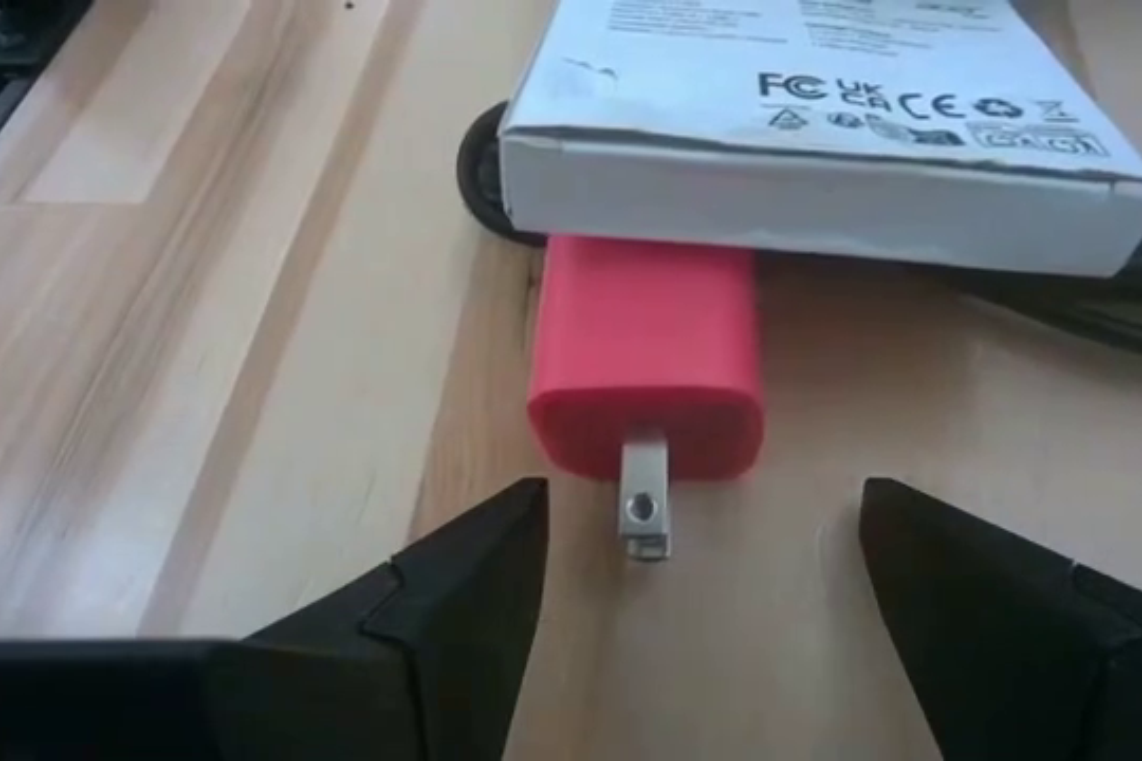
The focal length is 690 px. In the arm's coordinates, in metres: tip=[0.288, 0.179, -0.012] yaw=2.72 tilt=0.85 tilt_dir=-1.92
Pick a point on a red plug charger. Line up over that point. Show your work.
Red plug charger: pixel (646, 362)
Where the gripper would land: (709, 510)
Error right in the picture ≈ -0.008 m
Error up in the picture ≈ 0.010 m
Picture right, in the arm's axes = (cos(yaw), sin(yaw)) = (cos(2.72), sin(2.72)) = (-0.912, 0.409)
Picture up, in the arm's axes = (-sin(yaw), cos(yaw)) = (-0.409, -0.912)
Move = error right × picture right + error up × picture up = -0.008 × (-0.912, 0.409) + 0.010 × (-0.409, -0.912) = (0.003, -0.012) m
New position = tip + move = (0.288, 0.179) + (0.003, -0.012) = (0.291, 0.167) m
Length of the move = √(0.003² + (-0.012)²) = 0.012 m
Lined up to begin with (within 0.02 m)? 0.012 < 0.02, so yes
